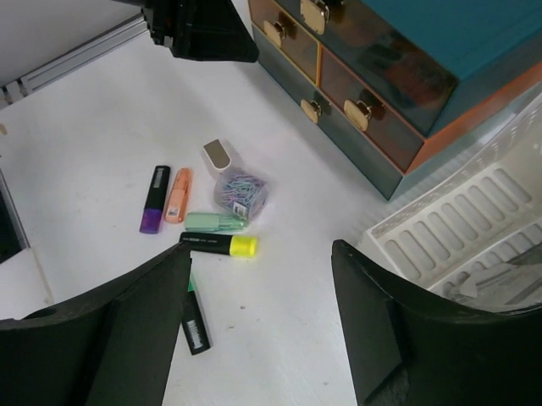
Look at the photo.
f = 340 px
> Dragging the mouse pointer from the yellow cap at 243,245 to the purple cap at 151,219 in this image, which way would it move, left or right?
left
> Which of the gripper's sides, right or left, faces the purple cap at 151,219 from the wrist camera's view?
left
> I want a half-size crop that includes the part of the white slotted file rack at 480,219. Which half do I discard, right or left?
left
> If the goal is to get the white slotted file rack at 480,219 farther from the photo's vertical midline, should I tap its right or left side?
left
